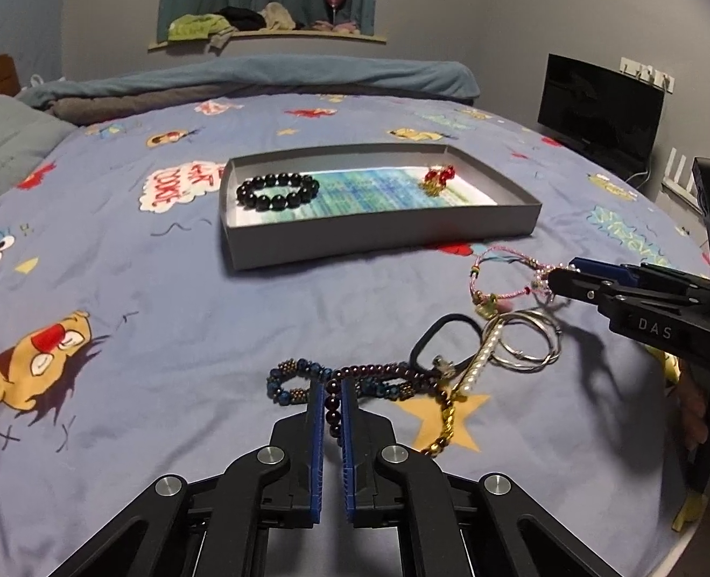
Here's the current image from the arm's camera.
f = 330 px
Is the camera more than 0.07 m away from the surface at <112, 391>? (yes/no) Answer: yes
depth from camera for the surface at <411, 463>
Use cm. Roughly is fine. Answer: Somewhere near 7 cm.
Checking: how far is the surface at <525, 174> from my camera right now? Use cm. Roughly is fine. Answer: I'd say 49 cm.
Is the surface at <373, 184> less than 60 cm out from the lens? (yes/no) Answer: yes
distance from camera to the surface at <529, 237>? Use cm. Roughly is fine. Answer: I'd estimate 30 cm.
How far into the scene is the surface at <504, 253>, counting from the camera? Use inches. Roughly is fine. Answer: 11 in, roughly.
